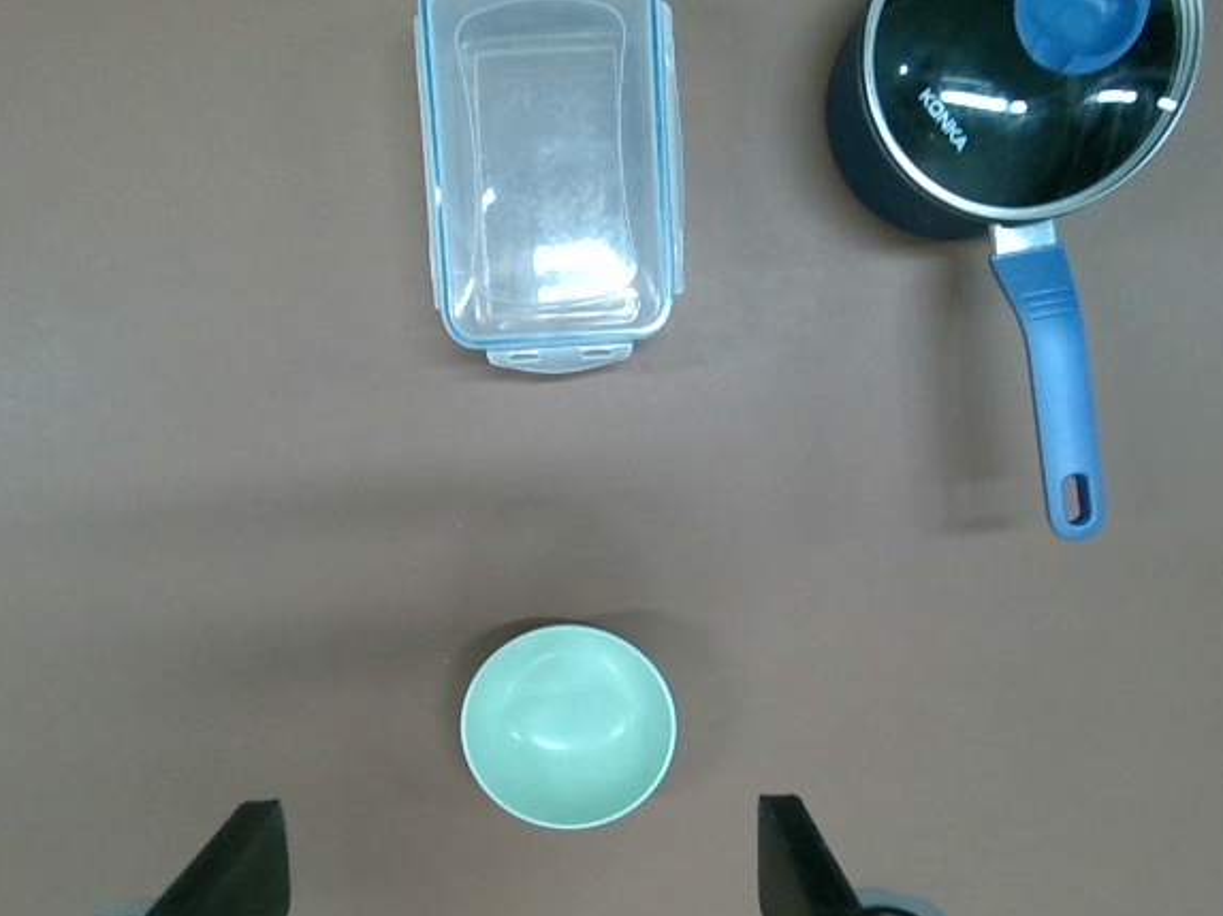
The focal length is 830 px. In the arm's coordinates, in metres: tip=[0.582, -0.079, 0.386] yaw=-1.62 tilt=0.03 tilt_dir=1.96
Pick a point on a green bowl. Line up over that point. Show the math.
Green bowl: pixel (568, 714)
Spot straight below the gripper: (572, 527)
Offset right in the image ≈ -0.004 m
Offset up in the image ≈ -0.129 m
Image right, in the arm's axes = (cos(yaw), sin(yaw)) = (cos(-1.62), sin(-1.62)) = (-0.049, -0.999)
Image up, in the arm's axes = (-sin(yaw), cos(yaw)) = (0.999, -0.049)
Move = offset right × image right + offset up × image up = -0.004 × (-0.049, -0.999) + (-0.129) × (0.999, -0.049) = (-0.129, 0.010) m
New position = tip + move = (0.582, -0.079) + (-0.129, 0.010) = (0.453, -0.069) m
Length of the move = √((-0.129)² + 0.010²) = 0.129 m
Already lined up (within 0.02 m)? 0.129 ≥ 0.02, so no
